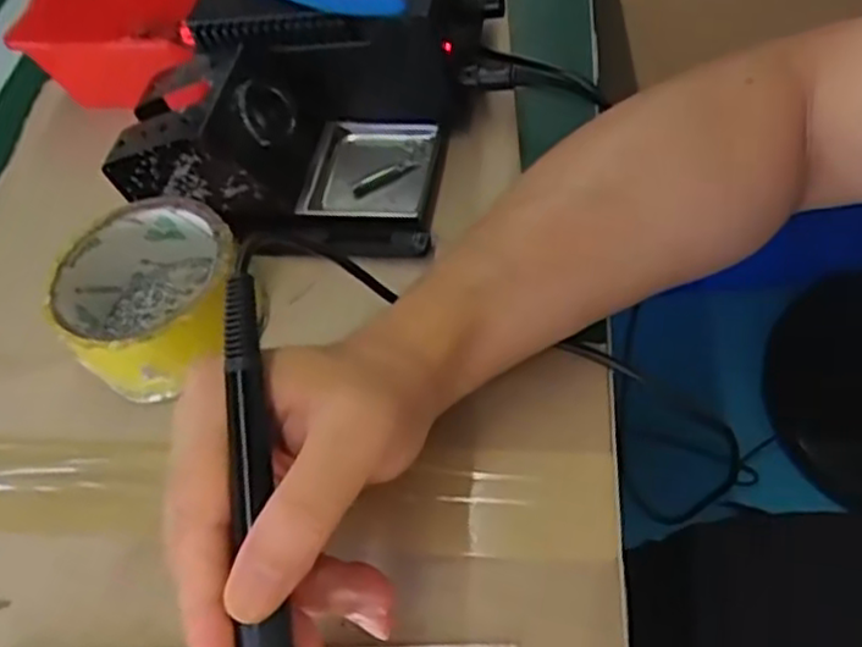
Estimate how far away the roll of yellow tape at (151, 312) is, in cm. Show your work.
Endpoints: (140, 201), (140, 403)
Actual size ≈ 9.6 cm
Apparent size = 403 - 201 = 202 px
Focal length ≈ 790 px
Depth = focal length * actual size / apparent size = 790 * 9.6 / 202 = 37.5 cm
